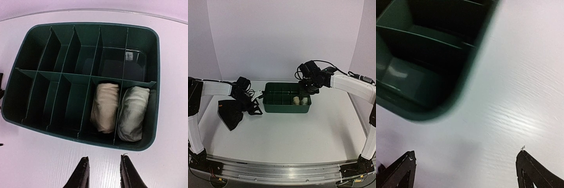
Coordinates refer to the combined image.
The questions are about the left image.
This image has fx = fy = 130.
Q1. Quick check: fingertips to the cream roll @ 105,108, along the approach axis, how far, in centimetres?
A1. 14.8 cm.

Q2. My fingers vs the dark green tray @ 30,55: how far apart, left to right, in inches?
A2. Left: 7.4 in.

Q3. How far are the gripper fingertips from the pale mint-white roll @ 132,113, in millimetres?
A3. 159 mm.

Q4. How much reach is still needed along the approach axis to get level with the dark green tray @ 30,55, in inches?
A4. 9.9 in.

